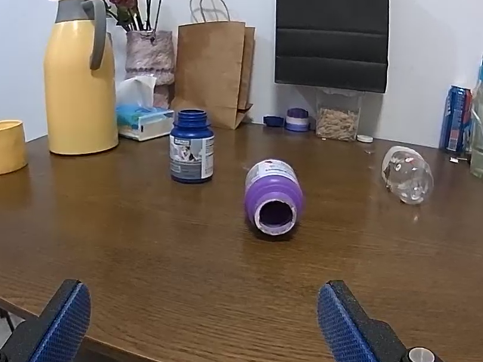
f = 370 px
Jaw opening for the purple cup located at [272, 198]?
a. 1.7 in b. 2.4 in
b. 2.4 in
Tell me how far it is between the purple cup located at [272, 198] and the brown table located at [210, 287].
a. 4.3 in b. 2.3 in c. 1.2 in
a. 4.3 in
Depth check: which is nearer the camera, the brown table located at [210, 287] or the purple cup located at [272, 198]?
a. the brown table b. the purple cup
a. the brown table
